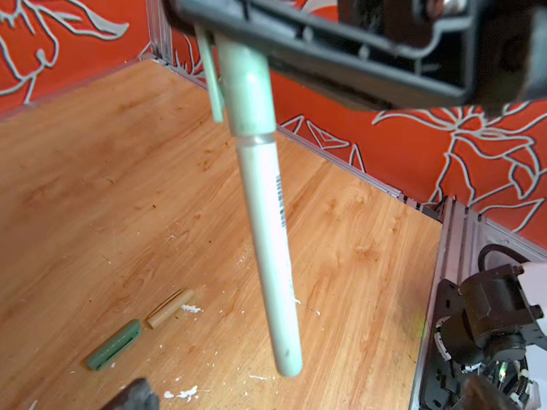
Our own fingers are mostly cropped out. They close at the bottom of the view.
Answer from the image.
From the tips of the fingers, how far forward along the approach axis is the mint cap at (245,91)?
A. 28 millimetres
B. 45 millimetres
A
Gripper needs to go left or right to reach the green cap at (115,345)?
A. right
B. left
B
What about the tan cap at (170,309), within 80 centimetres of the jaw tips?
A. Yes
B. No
A
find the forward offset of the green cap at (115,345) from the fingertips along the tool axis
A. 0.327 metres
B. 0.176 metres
B
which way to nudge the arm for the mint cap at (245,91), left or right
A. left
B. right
A
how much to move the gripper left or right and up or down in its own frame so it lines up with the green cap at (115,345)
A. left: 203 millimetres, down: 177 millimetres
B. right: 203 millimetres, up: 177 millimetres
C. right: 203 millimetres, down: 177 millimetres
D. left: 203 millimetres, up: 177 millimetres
A
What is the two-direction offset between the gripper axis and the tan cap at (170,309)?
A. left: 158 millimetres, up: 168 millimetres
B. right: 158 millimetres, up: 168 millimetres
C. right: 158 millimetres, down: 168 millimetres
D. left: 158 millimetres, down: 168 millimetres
D
